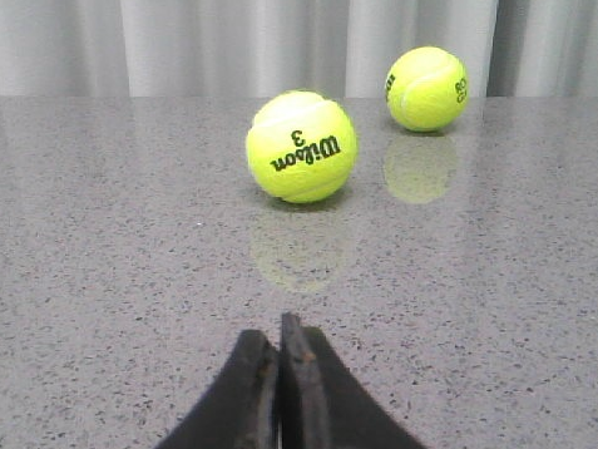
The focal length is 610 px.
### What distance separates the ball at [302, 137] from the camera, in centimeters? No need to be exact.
35 cm, roughly.

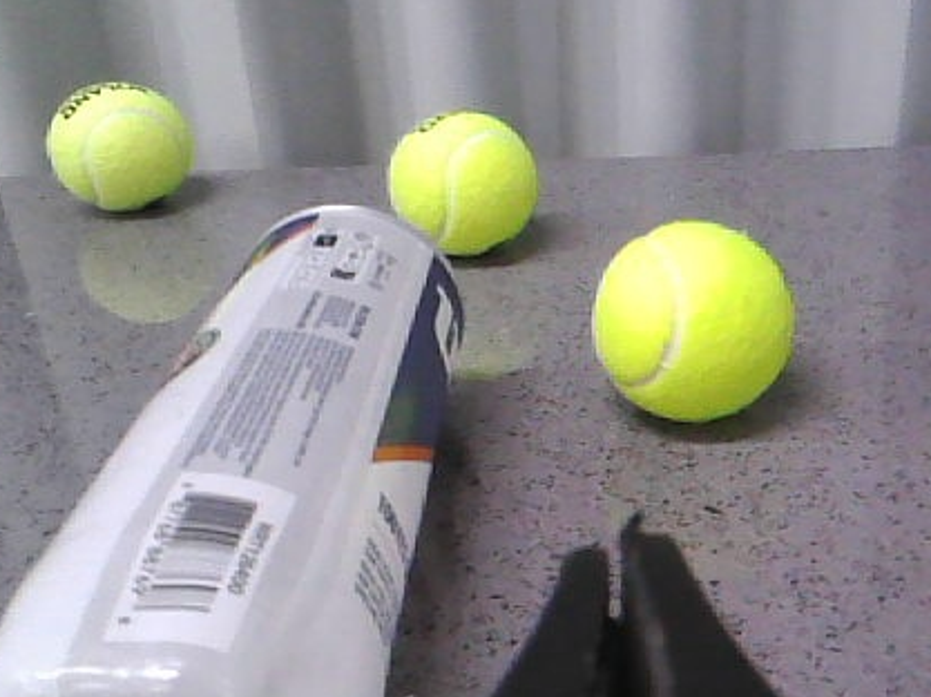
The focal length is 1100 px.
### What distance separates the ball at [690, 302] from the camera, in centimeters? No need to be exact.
34 cm, roughly.

